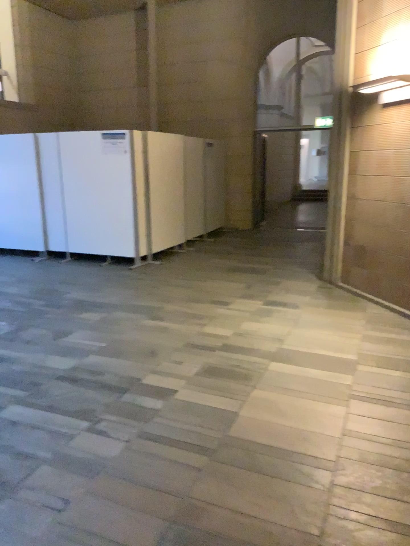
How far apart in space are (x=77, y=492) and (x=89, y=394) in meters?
0.91

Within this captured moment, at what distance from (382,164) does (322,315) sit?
1.64 m

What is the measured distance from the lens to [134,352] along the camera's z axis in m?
3.62

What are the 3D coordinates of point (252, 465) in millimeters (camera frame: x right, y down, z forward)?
(238, 987, 2277)

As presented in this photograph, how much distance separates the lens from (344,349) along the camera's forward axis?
12.0ft

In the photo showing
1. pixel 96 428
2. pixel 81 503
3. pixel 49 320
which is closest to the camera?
pixel 81 503

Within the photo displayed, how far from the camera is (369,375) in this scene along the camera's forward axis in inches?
127

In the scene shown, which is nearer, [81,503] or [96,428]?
[81,503]

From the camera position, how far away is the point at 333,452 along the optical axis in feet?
7.81

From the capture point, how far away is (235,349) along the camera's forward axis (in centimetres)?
367

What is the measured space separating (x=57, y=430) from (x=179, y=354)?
1226 mm

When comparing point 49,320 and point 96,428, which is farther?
point 49,320

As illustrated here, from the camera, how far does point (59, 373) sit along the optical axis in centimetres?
326

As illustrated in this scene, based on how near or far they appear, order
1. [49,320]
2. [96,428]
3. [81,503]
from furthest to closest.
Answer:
1. [49,320]
2. [96,428]
3. [81,503]

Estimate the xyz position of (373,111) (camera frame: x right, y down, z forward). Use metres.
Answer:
(1.73, -1.60, 4.67)

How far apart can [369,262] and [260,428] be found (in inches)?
115

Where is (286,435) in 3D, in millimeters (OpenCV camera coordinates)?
(454, 931, 2529)

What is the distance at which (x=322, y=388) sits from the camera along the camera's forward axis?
120 inches

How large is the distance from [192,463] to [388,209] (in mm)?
3315

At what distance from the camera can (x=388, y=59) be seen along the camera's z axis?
4.38 metres

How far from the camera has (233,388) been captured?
305cm

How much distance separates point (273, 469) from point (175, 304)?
8.75ft
